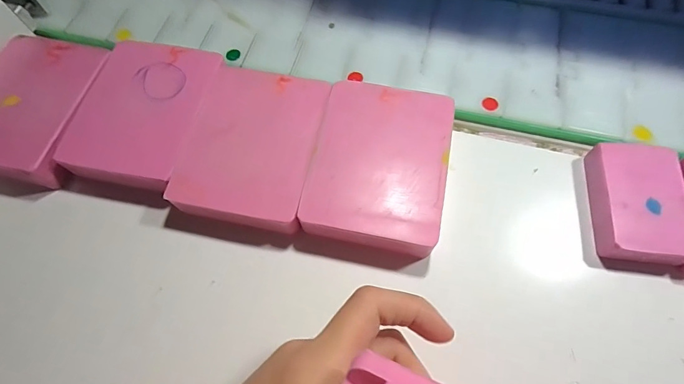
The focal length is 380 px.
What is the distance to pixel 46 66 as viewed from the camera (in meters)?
0.264

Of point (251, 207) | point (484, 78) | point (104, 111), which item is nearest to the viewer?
point (251, 207)

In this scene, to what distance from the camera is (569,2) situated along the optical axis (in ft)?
1.009

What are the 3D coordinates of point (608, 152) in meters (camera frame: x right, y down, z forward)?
(0.163, -0.024, 0.235)

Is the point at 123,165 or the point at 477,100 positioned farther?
the point at 477,100

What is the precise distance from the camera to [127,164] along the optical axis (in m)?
0.232

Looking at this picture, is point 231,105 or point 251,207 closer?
point 251,207

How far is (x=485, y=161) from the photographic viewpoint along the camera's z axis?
0.259 m

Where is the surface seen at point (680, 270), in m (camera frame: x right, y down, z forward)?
(0.194, 0.045, 0.220)

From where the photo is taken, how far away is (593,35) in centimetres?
28.8

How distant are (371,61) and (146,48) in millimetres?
161

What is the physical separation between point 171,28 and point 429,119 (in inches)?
8.57

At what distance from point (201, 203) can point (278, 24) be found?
0.523 ft

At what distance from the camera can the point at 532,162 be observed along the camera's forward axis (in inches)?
10.07

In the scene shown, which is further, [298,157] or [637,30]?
[637,30]

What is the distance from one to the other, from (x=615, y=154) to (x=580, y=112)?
0.040 meters

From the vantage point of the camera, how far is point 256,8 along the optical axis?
0.308 m

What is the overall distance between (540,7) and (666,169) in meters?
0.155

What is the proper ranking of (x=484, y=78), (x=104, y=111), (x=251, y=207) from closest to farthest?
(x=251, y=207), (x=104, y=111), (x=484, y=78)

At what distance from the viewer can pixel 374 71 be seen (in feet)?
0.919

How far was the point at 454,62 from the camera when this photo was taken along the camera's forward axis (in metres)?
0.281

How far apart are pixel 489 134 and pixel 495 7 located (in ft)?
0.361

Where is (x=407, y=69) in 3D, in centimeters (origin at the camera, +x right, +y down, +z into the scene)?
(4.8, -8.9, 28.0)
